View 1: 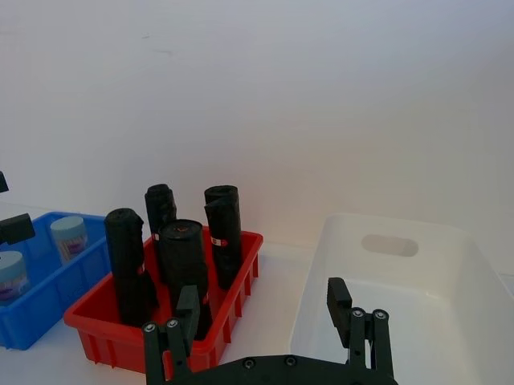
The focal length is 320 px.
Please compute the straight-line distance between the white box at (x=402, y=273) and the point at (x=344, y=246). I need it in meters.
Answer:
0.093 m
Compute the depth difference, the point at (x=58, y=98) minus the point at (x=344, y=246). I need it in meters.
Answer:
0.155 m
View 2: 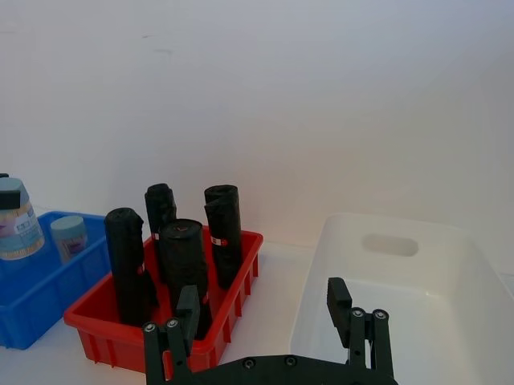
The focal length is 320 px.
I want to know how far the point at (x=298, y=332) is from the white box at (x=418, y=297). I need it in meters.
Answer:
0.258 m
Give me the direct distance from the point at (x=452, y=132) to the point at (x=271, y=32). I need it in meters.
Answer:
0.310 m
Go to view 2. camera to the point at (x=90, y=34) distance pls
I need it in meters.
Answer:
0.571 m
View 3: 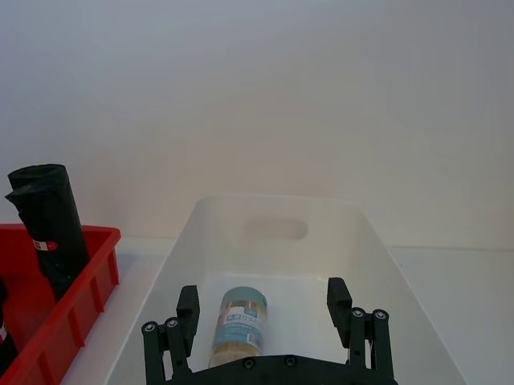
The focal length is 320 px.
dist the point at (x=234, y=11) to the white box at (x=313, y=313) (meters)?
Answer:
0.365 m
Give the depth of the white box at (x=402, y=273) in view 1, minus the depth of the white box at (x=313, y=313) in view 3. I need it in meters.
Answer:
0.112 m
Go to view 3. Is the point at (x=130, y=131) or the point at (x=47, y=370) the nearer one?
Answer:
The point at (x=47, y=370)
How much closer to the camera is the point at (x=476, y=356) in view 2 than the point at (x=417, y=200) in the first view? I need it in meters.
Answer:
0.168 m
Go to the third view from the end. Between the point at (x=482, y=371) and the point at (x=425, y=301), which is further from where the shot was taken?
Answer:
The point at (x=425, y=301)
